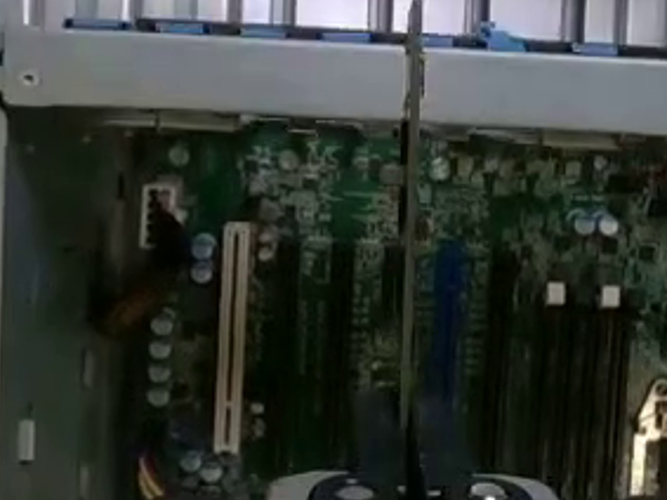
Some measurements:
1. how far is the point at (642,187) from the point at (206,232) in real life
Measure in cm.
roughly 17.0 centimeters
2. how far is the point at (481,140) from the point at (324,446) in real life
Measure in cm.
roughly 13.5 centimeters
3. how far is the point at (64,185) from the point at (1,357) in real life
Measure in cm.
roughly 6.2 centimeters
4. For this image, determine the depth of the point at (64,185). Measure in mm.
262 millimeters from the camera.
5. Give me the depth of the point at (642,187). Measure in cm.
The camera is 36.1 centimeters from the point at (642,187).
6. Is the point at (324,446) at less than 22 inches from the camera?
yes
